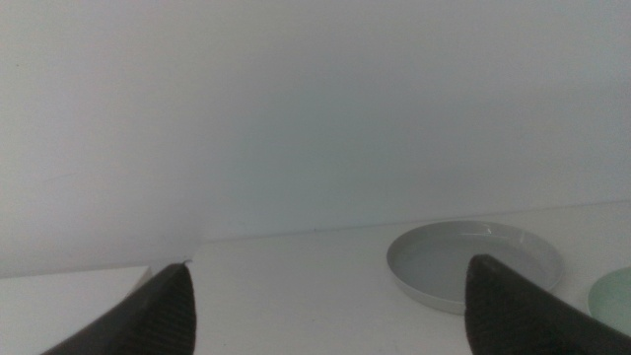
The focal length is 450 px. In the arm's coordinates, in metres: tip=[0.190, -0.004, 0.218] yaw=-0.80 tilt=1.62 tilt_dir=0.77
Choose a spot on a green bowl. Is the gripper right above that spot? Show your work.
Green bowl: pixel (614, 296)
Going straight down, the gripper lands: below the picture
Gap right in the picture ≈ 0.262 m
Gap up in the picture ≈ 0.260 m
Picture right, in the arm's axes = (cos(yaw), sin(yaw)) = (cos(-0.80), sin(-0.80)) = (0.697, -0.717)
Picture up, in the arm's axes = (-sin(yaw), cos(yaw)) = (0.717, 0.697)
Move = gap right × picture right + gap up × picture up = 0.262 × (0.697, -0.717) + 0.260 × (0.717, 0.697) = (0.369, -0.007) m
New position = tip + move = (0.190, -0.004) + (0.369, -0.007) = (0.559, -0.011) m
Distance to move = √(0.369² + (-0.007)²) = 0.369 m
Lined up (within 0.02 m)? 0.369 ≥ 0.02, so no
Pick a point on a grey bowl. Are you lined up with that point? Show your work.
Grey bowl: pixel (439, 259)
Going straight down, the gripper lands: below the picture
Gap right in the picture ≈ 0.123 m
Gap up in the picture ≈ 0.370 m
Picture right, in the arm's axes = (cos(yaw), sin(yaw)) = (cos(-0.80), sin(-0.80)) = (0.697, -0.717)
Picture up, in the arm's axes = (-sin(yaw), cos(yaw)) = (0.717, 0.697)
Move = gap right × picture right + gap up × picture up = 0.123 × (0.697, -0.717) + 0.370 × (0.717, 0.697) = (0.351, 0.170) m
New position = tip + move = (0.190, -0.004) + (0.351, 0.170) = (0.541, 0.166) m
Distance to move = √(0.351² + 0.170²) = 0.390 m
Lined up (within 0.02 m)? 0.390 ≥ 0.02, so no
